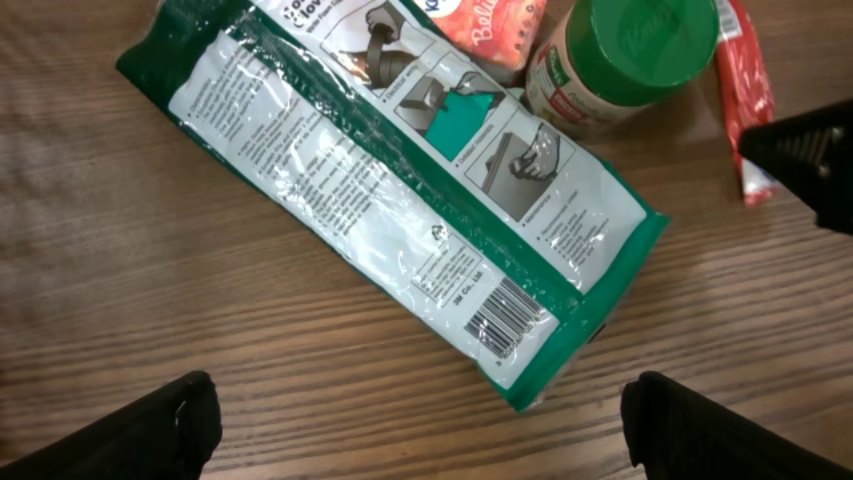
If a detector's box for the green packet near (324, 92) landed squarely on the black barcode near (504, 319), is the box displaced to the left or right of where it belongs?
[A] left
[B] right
B
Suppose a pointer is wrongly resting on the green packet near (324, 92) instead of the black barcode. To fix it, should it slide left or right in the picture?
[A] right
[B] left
A
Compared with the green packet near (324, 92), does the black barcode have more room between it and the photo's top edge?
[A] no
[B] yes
B
